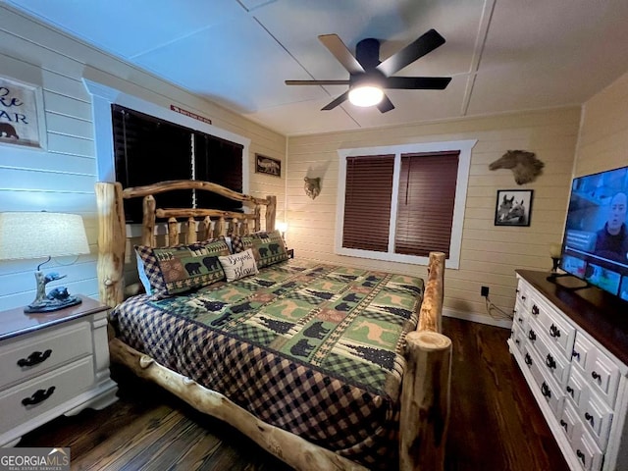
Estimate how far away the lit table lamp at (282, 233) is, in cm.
399.6
